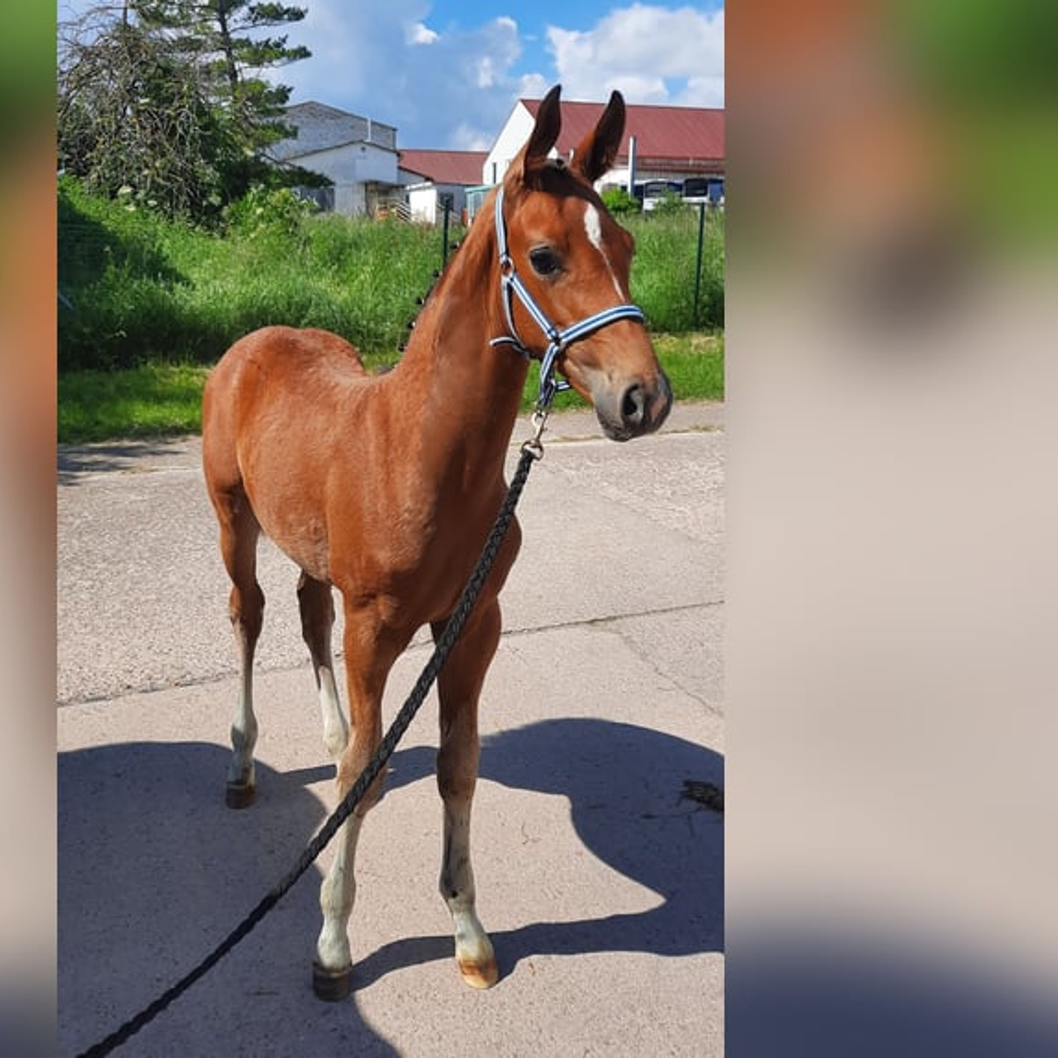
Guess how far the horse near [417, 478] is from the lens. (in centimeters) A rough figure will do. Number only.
201
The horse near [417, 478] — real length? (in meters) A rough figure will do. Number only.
1.48
